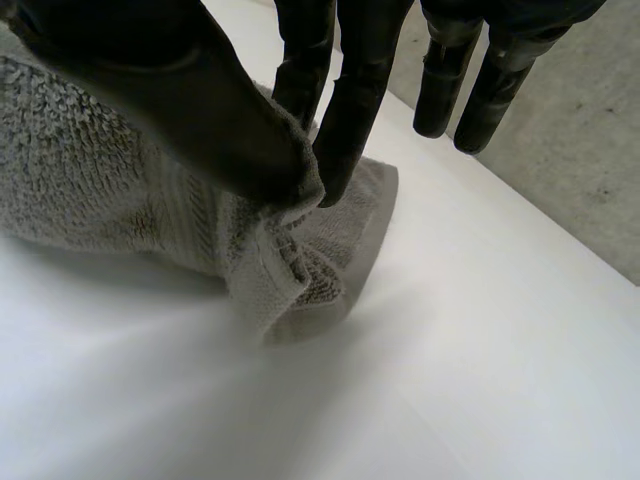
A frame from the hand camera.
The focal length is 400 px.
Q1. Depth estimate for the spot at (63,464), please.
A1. Maybe 17 centimetres.

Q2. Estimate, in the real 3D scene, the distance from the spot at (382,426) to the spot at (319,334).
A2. Somewhere around 7 centimetres.

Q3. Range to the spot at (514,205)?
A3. Somewhere near 58 centimetres.

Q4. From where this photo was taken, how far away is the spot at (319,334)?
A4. It's roughly 26 centimetres from the lens.

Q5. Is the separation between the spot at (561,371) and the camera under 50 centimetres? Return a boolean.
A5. True

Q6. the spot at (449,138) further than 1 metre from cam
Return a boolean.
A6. False

